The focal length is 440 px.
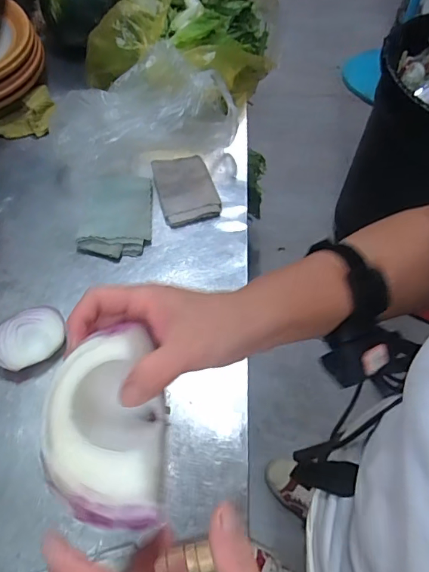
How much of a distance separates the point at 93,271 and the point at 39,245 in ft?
0.383

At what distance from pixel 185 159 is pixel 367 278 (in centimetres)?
53.4

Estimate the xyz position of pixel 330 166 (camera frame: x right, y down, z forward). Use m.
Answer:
(0.501, -0.531, 1.937)

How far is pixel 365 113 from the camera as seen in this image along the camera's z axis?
2.068 m

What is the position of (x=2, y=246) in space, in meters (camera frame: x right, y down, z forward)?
(-0.371, -0.070, 0.736)

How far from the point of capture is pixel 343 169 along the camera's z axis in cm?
194.0

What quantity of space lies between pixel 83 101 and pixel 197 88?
191 mm

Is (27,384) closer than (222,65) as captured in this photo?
Yes

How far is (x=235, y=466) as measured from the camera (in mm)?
595

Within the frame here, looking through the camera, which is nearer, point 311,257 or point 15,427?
point 311,257

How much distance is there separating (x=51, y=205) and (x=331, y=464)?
61.3 cm

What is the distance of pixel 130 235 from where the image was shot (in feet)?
2.397

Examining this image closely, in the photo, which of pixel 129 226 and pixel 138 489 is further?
pixel 129 226

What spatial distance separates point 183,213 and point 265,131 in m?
1.315

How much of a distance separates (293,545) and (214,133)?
1.111 metres

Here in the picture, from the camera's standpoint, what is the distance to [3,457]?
60.1 cm

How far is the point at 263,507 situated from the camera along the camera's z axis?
1329 mm

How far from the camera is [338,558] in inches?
16.69

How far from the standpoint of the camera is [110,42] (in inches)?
34.00

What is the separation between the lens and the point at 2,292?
695mm

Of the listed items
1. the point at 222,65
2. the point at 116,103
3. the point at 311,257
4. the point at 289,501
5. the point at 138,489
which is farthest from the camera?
the point at 289,501

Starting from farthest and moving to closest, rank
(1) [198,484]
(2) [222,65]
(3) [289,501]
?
(3) [289,501], (2) [222,65], (1) [198,484]

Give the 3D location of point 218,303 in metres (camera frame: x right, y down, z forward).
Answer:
(0.001, 0.010, 0.316)
